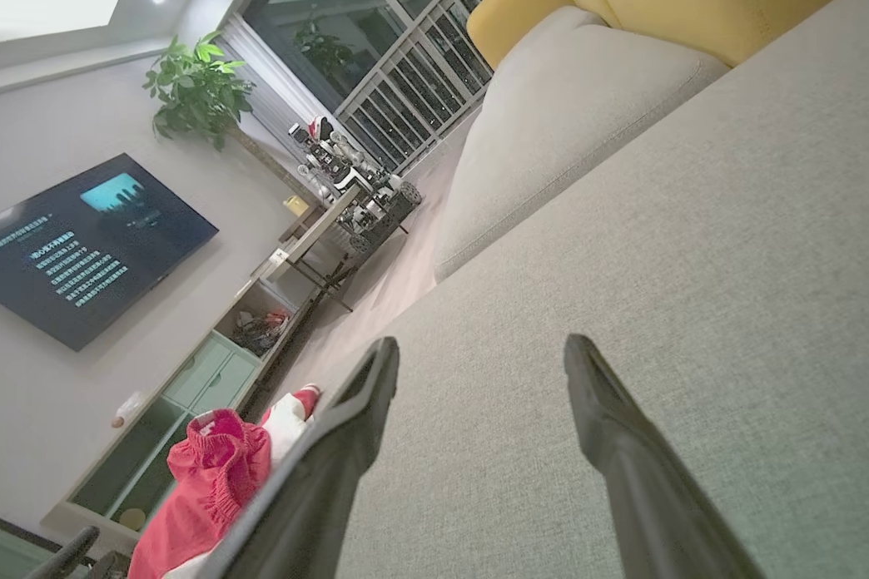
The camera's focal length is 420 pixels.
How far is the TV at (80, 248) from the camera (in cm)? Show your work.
Physical size ≈ 76.5 cm
Edges: (36, 195), (129, 307)
Size in the image = √((129 - 36)² + (307 - 195)²) = 146 px
Depth = focal length × physical size / size in the image = 420 × 76.5 / 146 = 220.1 cm
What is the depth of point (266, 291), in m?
2.550
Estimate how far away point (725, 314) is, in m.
0.203
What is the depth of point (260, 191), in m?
3.322
